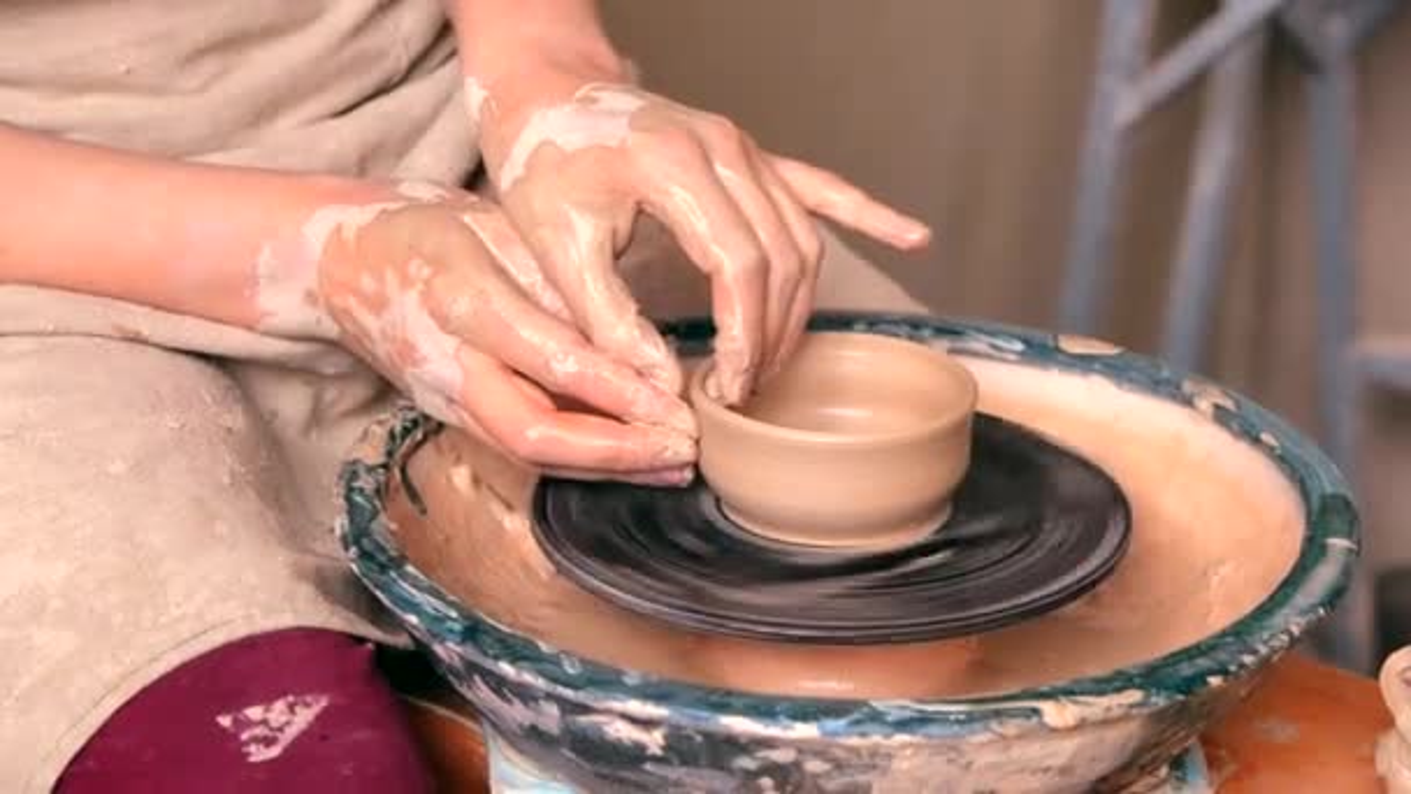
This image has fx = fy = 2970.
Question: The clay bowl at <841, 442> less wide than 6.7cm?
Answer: no

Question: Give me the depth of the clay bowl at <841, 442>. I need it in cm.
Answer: About 110.4cm from the camera.

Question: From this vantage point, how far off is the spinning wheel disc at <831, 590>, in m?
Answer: Somewhere near 1.097m.

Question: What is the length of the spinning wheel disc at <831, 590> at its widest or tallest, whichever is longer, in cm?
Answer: close to 21.6cm

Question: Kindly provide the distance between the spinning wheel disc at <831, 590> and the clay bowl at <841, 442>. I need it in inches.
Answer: About 2.2in apart.

